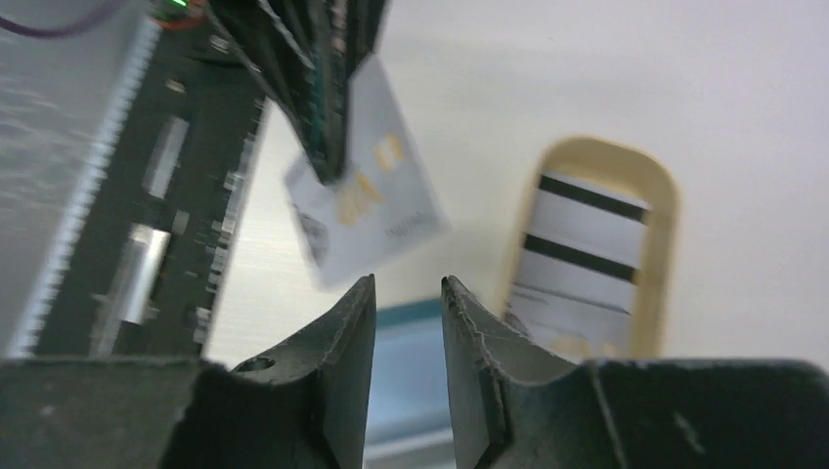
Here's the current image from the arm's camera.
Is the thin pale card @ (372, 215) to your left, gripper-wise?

yes

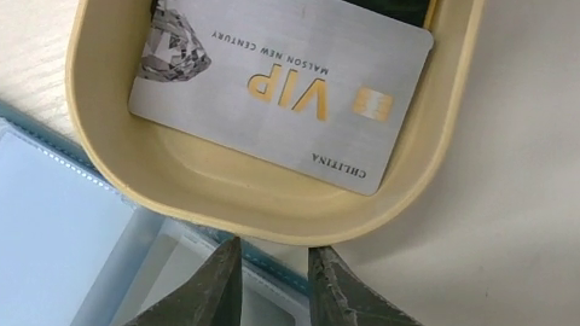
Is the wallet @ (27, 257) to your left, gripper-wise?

yes

